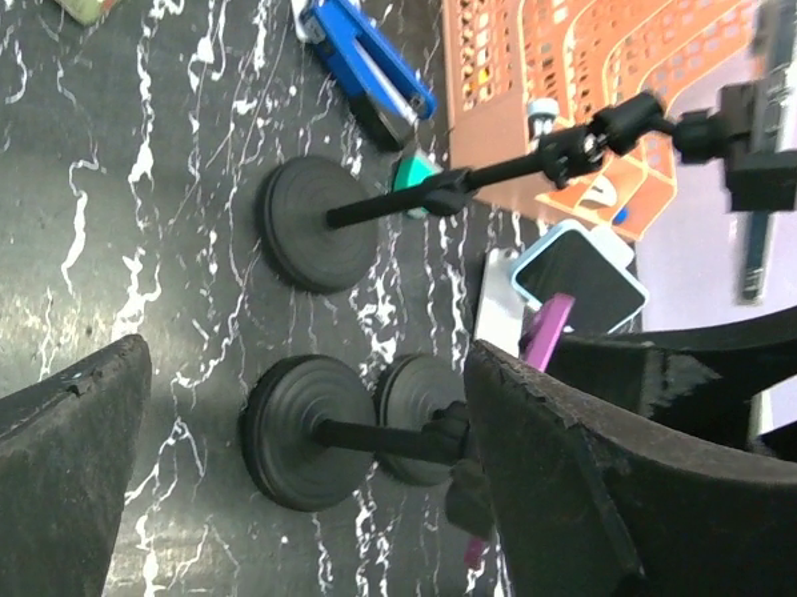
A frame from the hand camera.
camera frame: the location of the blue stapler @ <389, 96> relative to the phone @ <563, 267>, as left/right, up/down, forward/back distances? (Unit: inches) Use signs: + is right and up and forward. -6.0, 5.9, 0.1
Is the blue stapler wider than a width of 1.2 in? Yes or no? yes
